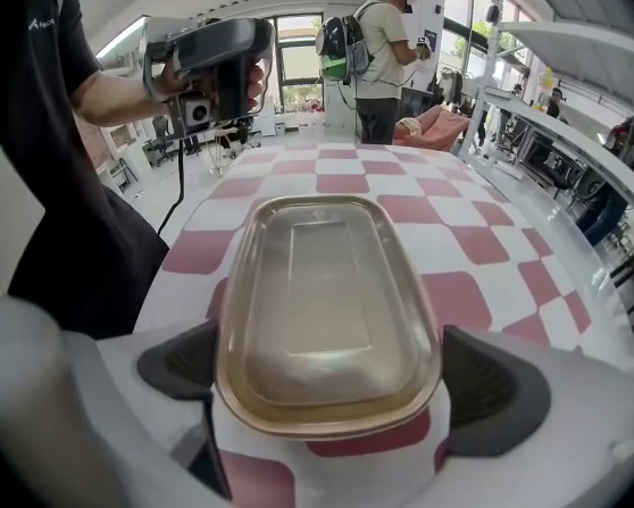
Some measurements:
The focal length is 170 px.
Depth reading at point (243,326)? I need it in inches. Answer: 4.1
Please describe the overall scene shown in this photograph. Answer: The photograph shows a bright indoor workspace, viewed from just behind a pair of dark gripper fingers. A shiny, gold-toned rectangular object with rounded corners is positioned between the fingers above a red and white checkered surface. A person in dark clothing holds a device on the left, while another person in a light shirt stands in the background near large windows.
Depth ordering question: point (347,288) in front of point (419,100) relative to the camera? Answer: Yes
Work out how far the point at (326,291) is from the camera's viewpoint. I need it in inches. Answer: 4.7
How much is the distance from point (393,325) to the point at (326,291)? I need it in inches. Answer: 2.0
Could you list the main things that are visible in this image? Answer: Gold-toned rectangular object, gripper fingers, checkered surface, handheld device, people, backpack, white shelving, windows.
